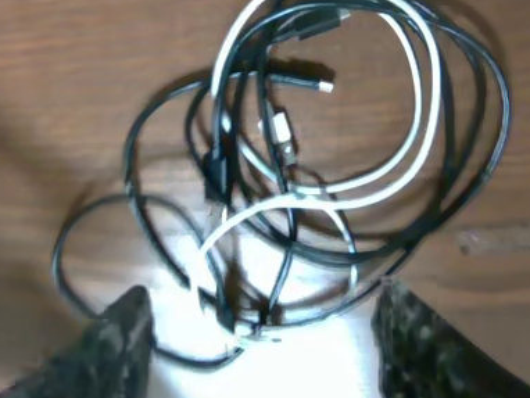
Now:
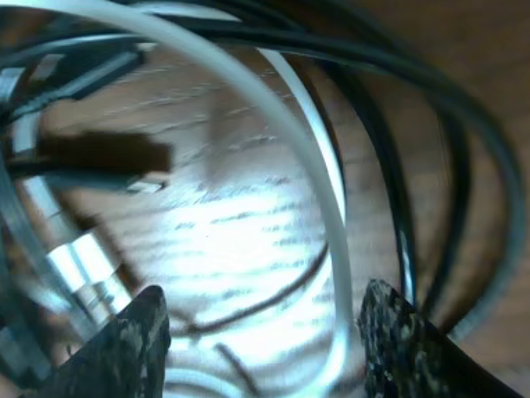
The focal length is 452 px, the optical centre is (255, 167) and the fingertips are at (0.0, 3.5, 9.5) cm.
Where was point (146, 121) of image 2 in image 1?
[325, 57]
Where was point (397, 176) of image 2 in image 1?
[450, 100]
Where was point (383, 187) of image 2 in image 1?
[442, 106]
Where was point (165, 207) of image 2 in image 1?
[325, 106]
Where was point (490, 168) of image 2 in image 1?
[496, 101]
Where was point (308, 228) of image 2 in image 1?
[398, 125]
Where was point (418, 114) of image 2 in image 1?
[463, 67]
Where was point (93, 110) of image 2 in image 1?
[301, 48]
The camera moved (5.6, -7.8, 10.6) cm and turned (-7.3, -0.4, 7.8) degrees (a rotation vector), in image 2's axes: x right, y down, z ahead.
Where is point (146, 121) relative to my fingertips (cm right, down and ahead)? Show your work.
Same point in image 1: (325, 57)
Lens distortion: small
With the camera's turn undone = (325, 57) rotated by (7.3, 0.4, -7.8) degrees = (311, -16)
Parallax in x = 311 - 146 = 165 px
Pixels from centre = 311 - 255 = 56 px
Depth = (focal length * move right - pixels from centre * move ahead) / parallax = (452 * 5.6 - 56 * 10.6) / 165 = (2531.2 - 593.6) / 165 = 1937.6 / 165 = 11.7 cm
Right of the camera = (x - centre x) * depth / focal length = (146 - 255) * 11.7 / 452 = -2.8 cm
Down from the camera = (y - centre y) * depth / focal length = (121 - 167) * 11.7 / 452 = -1.2 cm
From the fingertips = (right, down, depth) - fingertips = (-2.8, -1.2, 11.7) - (0.0, 3.5, 9.5) = (-2.8, -4.7, 2.2) cm
Between the fingers? no
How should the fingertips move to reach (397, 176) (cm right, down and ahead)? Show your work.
Same point in image 1: (450, 100)
Lens distortion: small
With the camera's turn undone = (450, 100) rotated by (7.3, 0.4, -7.8) degrees = (445, 12)
Parallax in y = 12 - 176 = -164 px
Pixels from centre = 12 - 167 = -155 px
Depth = (focal length * move down - pixels from centre * move ahead) / parallax = (452 * (-7.8) - (-155) * 10.6) / (-164) = (-3525.6 - (-1643)) / (-164) = -1882.6 / (-164) = 11.5 cm
Right of the camera = (x - centre x) * depth / focal length = (397 - 255) * 11.5 / 452 = 3.6 cm
Down from the camera = (y - centre y) * depth / focal length = (176 - 167) * 11.5 / 452 = 0.2 cm
From the fingertips = (right, down, depth) - fingertips = (3.6, 0.2, 11.5) - (0.0, 3.5, 9.5) = (3.6, -3.3, 2.0) cm
Between the fingers? no
